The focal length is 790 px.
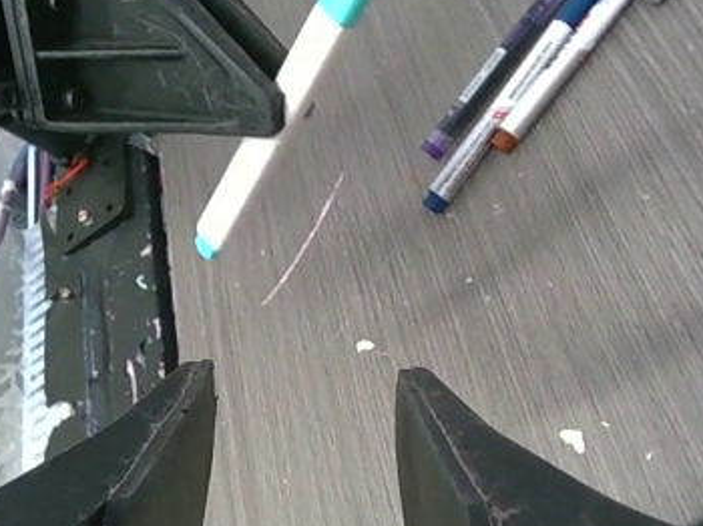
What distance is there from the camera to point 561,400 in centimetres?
30.0

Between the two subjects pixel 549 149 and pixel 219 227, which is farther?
pixel 549 149

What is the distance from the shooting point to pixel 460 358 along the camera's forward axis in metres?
0.331

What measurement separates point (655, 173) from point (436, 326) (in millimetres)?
107

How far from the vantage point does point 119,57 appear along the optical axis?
235mm

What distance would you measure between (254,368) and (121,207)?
0.168 m

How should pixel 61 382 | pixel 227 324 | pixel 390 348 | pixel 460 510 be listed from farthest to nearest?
pixel 61 382
pixel 227 324
pixel 390 348
pixel 460 510

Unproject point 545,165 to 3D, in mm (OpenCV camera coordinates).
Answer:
(82, -41, 342)

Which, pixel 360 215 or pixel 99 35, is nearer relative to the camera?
pixel 99 35

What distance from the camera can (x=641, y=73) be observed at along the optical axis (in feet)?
1.083

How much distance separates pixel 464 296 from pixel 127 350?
0.220 meters

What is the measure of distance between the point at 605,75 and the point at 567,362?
12.5 cm

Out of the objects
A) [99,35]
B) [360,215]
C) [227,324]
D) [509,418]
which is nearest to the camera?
[99,35]

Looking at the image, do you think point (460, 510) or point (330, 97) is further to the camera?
point (330, 97)

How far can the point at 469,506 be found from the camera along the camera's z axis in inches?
3.15

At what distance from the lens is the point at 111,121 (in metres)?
0.243

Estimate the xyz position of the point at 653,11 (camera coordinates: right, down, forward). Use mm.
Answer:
(126, -105, 338)

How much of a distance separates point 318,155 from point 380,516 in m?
0.194

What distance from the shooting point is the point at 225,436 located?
39.2cm

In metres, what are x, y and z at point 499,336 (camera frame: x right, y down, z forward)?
(0.060, 0.030, 0.324)

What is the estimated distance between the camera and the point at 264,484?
366 millimetres

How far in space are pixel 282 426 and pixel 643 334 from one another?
17.0 centimetres

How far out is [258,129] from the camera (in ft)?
0.750
